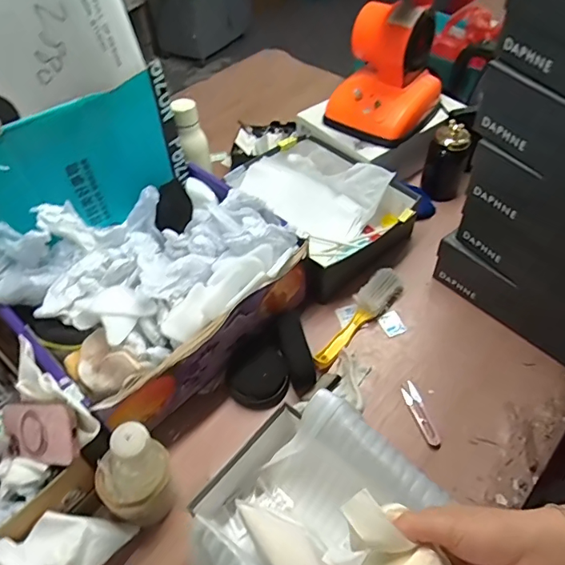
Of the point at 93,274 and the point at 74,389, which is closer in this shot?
the point at 74,389

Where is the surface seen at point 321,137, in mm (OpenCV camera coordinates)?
(80, -300, 1005)

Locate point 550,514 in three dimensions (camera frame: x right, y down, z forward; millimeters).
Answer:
(207, 179, 375)

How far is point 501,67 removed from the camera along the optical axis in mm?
601

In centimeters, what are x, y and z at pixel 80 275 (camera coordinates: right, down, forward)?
(-28.6, -1.0, 68.9)

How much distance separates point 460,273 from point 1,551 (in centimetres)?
74.0

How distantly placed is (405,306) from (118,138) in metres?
0.535

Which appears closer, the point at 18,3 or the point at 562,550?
the point at 562,550

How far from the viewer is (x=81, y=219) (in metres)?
0.724

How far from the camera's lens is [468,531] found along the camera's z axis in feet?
1.204

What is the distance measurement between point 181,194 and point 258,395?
1.176 feet

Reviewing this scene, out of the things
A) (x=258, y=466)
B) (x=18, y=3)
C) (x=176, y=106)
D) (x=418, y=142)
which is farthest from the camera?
(x=418, y=142)

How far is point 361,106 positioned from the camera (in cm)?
93.9

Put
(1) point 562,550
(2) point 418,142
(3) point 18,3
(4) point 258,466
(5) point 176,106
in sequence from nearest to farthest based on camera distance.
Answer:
(1) point 562,550 < (3) point 18,3 < (4) point 258,466 < (5) point 176,106 < (2) point 418,142

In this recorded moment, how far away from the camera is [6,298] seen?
67.0 centimetres

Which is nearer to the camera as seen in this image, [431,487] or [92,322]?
[431,487]

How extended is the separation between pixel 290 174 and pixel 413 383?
1.515 feet

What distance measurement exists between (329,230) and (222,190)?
26.7 cm

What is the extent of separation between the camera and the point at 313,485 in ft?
2.051

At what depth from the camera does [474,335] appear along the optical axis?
79.6cm

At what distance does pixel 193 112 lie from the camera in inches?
32.88

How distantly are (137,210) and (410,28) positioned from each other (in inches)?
22.20

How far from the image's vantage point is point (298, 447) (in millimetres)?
629
